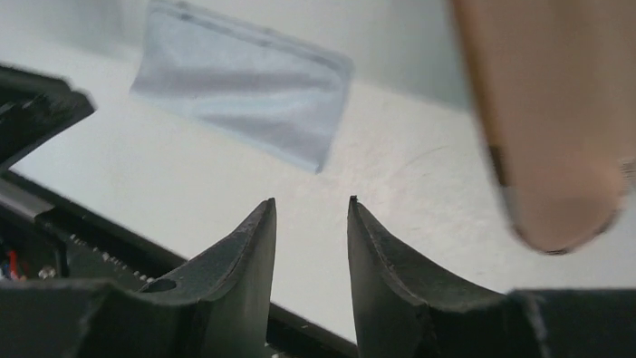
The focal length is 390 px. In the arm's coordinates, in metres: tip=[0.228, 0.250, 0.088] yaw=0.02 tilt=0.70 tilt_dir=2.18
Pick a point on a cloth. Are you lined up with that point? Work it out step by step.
Cloth: at (233, 75)
Where the gripper would land if lowered straight down: (370, 156)
Offset right in the image ≈ -0.087 m
Offset up in the image ≈ 0.040 m
Image right, in the arm's axes = (cos(yaw), sin(yaw)) = (cos(0.02), sin(0.02)) = (1.000, 0.020)
Image up, in the arm's axes = (-sin(yaw), cos(yaw)) = (-0.020, 1.000)
Move = offset right × image right + offset up × image up = -0.087 × (1.000, 0.020) + 0.040 × (-0.020, 1.000) = (-0.088, 0.038) m
Goal = tip + move = (0.228, 0.250) + (-0.088, 0.038) = (0.140, 0.288) m
Length of the move = √((-0.088)² + 0.038²) = 0.096 m
Lined up (within 0.02 m)? 0.096 ≥ 0.02, so no
